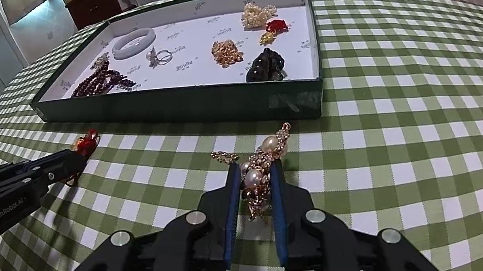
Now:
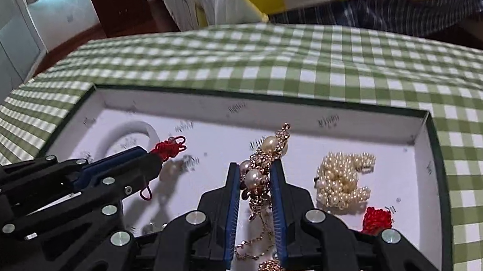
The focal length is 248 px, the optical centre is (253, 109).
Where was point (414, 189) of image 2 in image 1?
[305, 18]
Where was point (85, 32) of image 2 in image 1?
hidden
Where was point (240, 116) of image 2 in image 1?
[202, 11]
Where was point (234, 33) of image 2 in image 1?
out of view
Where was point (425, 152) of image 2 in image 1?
out of view
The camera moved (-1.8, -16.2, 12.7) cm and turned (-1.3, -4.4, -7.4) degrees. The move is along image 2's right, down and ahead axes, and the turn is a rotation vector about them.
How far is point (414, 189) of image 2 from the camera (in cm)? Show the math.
In image 1: (305, 18)
Lens distortion: too large to triangulate
Depth by eye ≈ 14.3 cm
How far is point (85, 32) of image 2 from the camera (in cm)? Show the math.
In image 1: hidden, so can't triangulate
Depth by eye ≈ 196.1 cm
